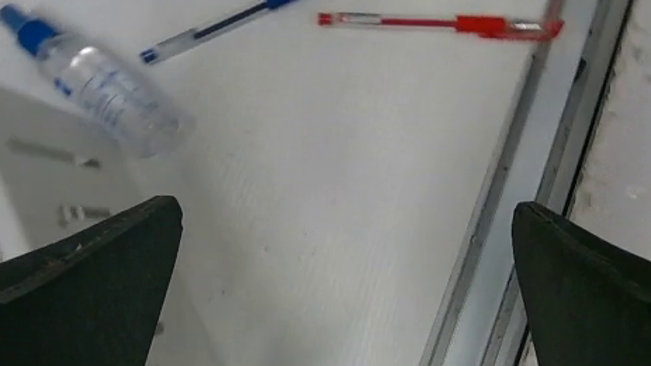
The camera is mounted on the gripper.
Q: Is the bottle at (123, 103) more or less of a hazard to an arm working on the right side of the view than to one on the left?
A) less B) more
A: A
Q: Which image direction, right or left, takes a centred tool toward the bottle at (123, 103)?
A) left B) right
A: A
